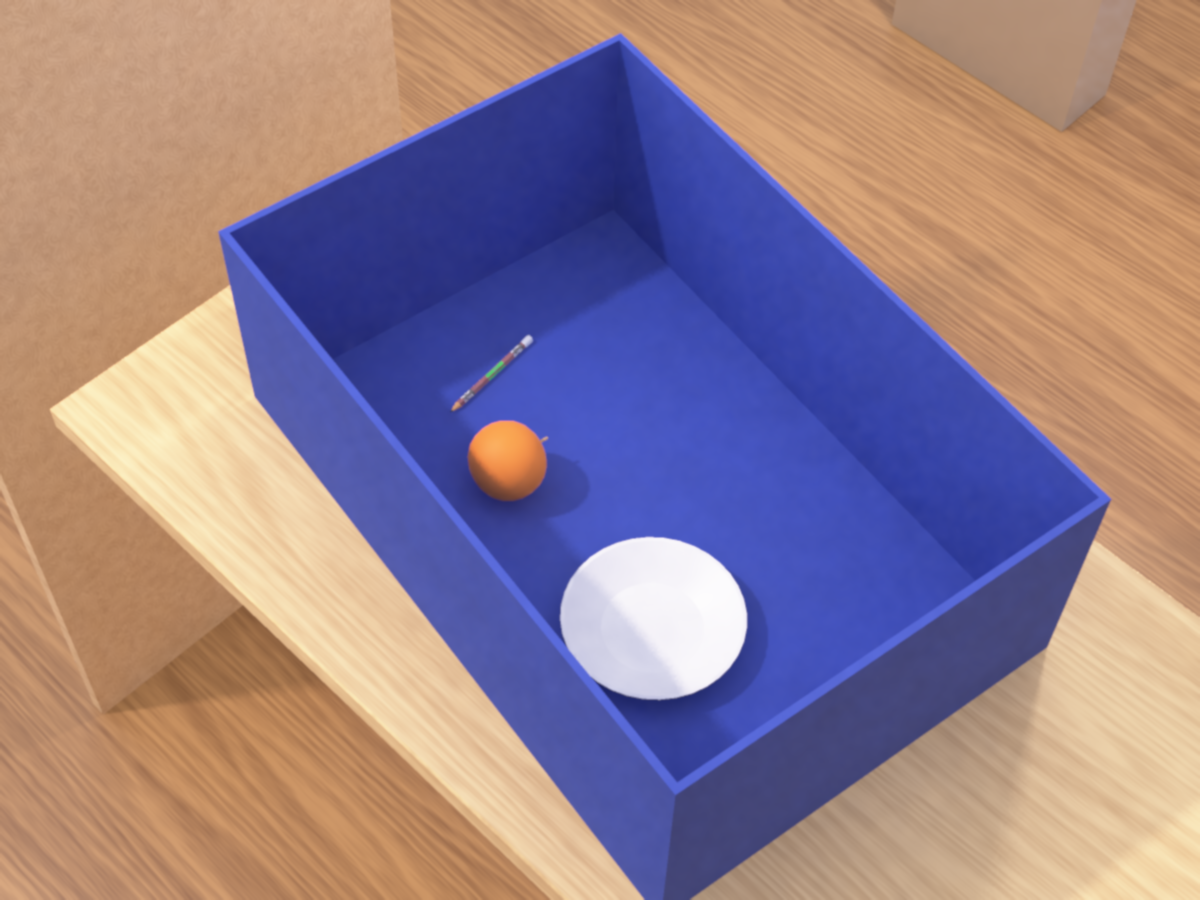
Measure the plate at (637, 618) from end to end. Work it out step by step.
Real size ≈ 15.0 cm
Edges: (561, 618), (745, 618)
Apparent size = 745 - 561 = 184 px
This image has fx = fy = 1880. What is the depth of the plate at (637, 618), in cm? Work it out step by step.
Distance from the camera = focal length · real size / apparent size = 1880 · 15.0 / 184 = 153.3 cm
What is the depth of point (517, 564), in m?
1.584
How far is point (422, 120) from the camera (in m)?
3.012
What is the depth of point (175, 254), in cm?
195.0
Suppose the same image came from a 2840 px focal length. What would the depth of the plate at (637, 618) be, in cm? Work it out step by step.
Distance from the camera = focal length · real size / apparent size = 2840 · 15.0 / 184 = 231.5 cm
